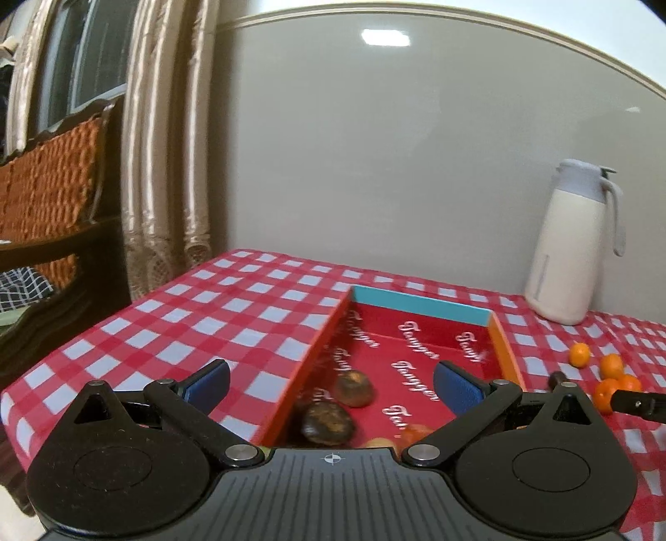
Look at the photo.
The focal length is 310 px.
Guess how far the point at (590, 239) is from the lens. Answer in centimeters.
35.2 cm
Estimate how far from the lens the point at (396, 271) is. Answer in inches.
23.9 in
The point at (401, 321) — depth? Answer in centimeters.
34.9 cm
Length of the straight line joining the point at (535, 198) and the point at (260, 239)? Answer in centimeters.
57.7 cm
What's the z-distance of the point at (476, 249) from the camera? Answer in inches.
21.5 in
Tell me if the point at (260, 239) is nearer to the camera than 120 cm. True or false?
True
